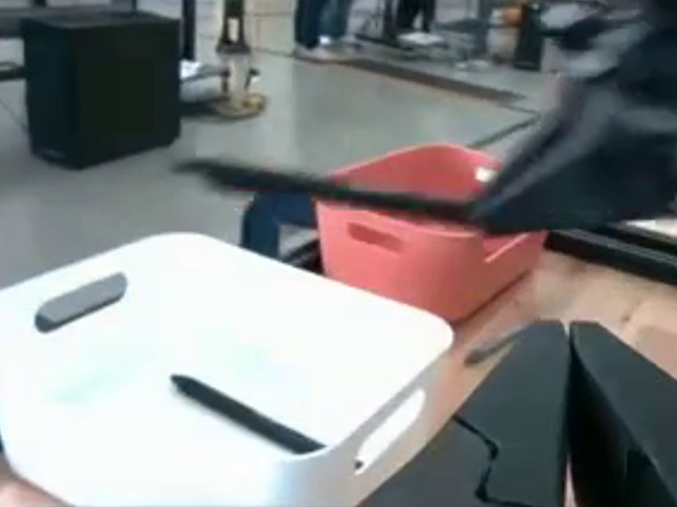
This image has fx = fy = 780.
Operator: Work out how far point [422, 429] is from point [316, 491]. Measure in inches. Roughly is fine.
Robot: Around 3 in.
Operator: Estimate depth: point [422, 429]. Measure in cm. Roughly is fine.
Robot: Around 39 cm.
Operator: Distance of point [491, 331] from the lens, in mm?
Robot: Around 563 mm.
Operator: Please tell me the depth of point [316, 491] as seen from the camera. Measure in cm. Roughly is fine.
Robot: Around 32 cm.
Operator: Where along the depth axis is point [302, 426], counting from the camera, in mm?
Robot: Around 448 mm.
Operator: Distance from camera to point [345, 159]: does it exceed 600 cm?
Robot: No.
